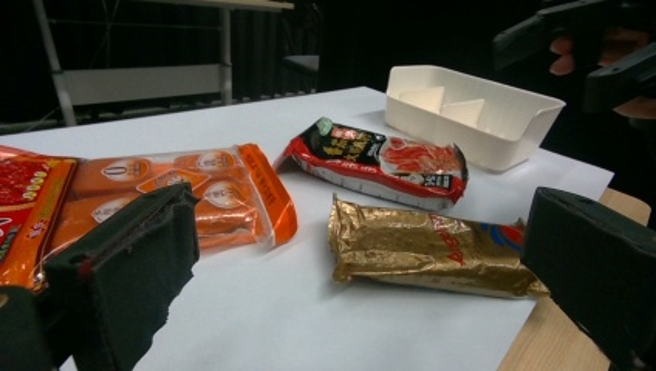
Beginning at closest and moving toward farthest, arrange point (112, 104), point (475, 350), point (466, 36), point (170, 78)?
point (475, 350) → point (466, 36) → point (170, 78) → point (112, 104)

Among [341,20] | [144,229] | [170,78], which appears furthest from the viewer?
[170,78]

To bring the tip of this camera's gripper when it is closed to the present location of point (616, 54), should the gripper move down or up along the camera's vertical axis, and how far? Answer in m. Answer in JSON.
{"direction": "up", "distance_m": 0.102}

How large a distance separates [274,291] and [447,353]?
0.389 ft

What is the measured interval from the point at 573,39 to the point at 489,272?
0.601 feet

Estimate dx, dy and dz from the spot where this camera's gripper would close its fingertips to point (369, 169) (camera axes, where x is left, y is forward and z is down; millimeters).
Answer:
(-34, 241, -23)

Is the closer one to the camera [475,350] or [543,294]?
[475,350]

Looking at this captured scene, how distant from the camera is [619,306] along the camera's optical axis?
0.06 meters

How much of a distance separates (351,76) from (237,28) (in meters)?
1.16

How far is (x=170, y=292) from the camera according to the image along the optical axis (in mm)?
75

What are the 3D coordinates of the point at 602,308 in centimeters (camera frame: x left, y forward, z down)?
(-5.3, 6.4, 2.4)

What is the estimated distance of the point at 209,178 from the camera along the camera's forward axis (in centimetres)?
30.4

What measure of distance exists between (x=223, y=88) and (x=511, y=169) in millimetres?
1678

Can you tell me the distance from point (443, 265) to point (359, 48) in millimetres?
1385

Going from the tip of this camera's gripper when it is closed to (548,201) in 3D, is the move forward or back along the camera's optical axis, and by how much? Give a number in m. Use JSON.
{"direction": "back", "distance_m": 0.036}

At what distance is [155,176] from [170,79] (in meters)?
1.60

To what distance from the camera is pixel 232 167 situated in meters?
0.33

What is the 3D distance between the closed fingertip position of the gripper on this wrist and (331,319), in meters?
0.13

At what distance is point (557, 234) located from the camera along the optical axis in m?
0.07

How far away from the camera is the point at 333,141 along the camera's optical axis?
0.44 meters

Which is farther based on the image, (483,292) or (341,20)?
(341,20)

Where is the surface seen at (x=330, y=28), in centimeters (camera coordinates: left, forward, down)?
(-1.6, 152.6, -71.6)

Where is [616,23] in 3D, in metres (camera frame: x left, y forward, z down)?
(-0.198, 0.227, -0.110)

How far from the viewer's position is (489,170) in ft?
1.51

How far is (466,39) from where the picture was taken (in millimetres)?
1038

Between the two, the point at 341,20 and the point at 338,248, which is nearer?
the point at 338,248

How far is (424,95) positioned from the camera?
0.56 meters
